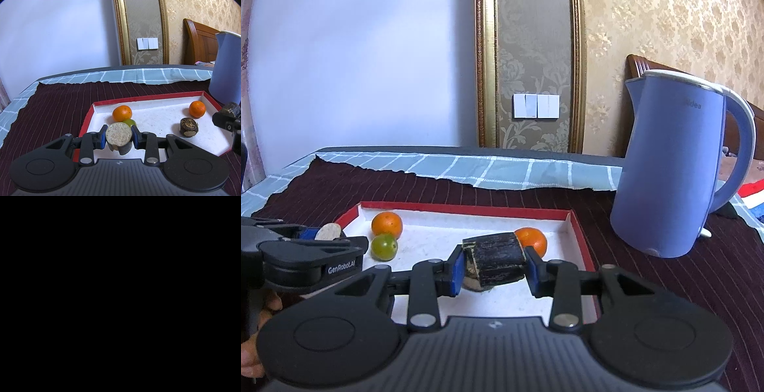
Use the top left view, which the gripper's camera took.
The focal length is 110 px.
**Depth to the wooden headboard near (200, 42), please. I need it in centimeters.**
Roughly 74.9 cm

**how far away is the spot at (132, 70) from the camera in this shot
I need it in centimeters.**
Roughly 51.8 cm

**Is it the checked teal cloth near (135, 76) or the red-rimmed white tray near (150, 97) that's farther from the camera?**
The checked teal cloth

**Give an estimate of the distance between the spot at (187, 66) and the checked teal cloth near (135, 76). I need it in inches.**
Roughly 12.3 in

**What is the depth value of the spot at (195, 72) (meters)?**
Roughly 0.447 m

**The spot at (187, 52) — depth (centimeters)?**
Roughly 85.6 cm

